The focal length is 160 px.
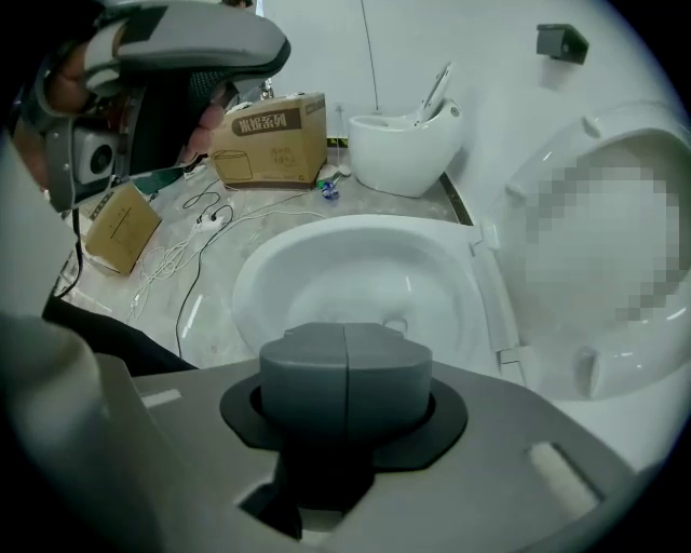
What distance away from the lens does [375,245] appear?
0.342 meters

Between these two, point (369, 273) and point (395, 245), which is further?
point (369, 273)

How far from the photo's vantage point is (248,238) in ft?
2.666

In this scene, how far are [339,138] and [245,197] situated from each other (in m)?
1.091

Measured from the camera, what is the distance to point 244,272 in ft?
0.843

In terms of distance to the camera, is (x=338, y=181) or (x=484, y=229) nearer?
(x=484, y=229)

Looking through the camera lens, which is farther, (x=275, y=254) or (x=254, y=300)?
(x=275, y=254)

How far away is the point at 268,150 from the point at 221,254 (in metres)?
0.662

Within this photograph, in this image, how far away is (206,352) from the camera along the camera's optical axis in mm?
521

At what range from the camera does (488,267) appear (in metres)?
0.235

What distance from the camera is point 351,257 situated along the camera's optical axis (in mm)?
358

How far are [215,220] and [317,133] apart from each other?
2.866ft

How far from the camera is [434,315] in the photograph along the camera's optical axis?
1.261 ft

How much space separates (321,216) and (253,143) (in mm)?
623

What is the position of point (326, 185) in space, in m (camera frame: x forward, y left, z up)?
(0.994, 0.127, 0.564)

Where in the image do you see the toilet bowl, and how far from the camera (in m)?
(355, 282), 0.396 m

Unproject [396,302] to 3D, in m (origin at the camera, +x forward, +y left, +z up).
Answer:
(0.444, -0.143, -0.090)

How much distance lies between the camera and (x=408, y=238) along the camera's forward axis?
1.054 ft
